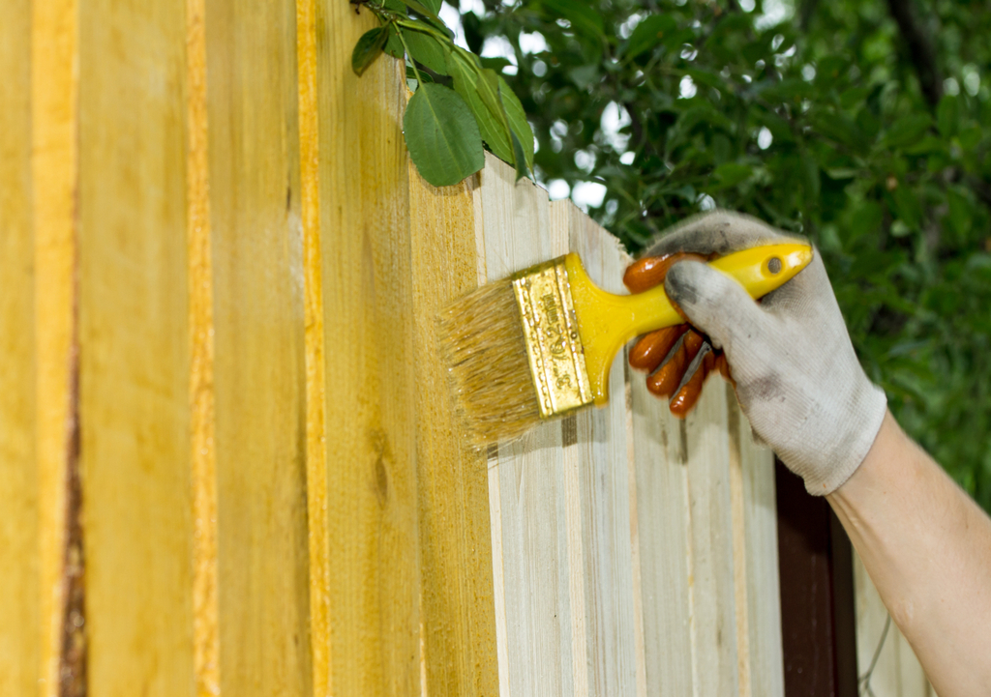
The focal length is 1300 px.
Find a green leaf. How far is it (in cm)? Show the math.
Position in the image: (482, 109)
Edge pixels: (452, 53), (510, 161)
Size in the image = sqrt((510 - 452)^2 + (161 - 53)^2) = 123 px
Real size: about 5.7 cm
Distance from the camera = focal length * real size / size in the image = 1300 * 5.7 / 123 = 60.2 cm
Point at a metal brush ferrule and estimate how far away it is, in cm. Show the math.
Position in the image: (552, 337)
Edge pixels: (540, 264), (566, 411)
Size in the image = sqrt((566 - 540)^2 + (411 - 264)^2) = 149 px
Real size: about 7.2 cm
Distance from the camera = focal length * real size / size in the image = 1300 * 7.2 / 149 = 62.8 cm
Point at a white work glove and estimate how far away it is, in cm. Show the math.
Position in the image: (780, 352)
Edge pixels: (693, 217), (857, 466)
Size in the image = sqrt((857 - 693)^2 + (466 - 217)^2) = 298 px
Real size: about 16.1 cm
Distance from the camera = focal length * real size / size in the image = 1300 * 16.1 / 298 = 70.2 cm
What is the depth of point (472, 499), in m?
0.611
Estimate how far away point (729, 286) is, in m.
0.656
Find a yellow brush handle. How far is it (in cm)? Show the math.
Position in the image: (656, 305)
Edge pixels: (579, 333), (811, 248)
Size in the image = sqrt((811 - 579)^2 + (333 - 248)^2) = 247 px
Real size: about 12.4 cm
Distance from the camera = focal length * real size / size in the image = 1300 * 12.4 / 247 = 65.3 cm
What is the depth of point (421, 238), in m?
0.598
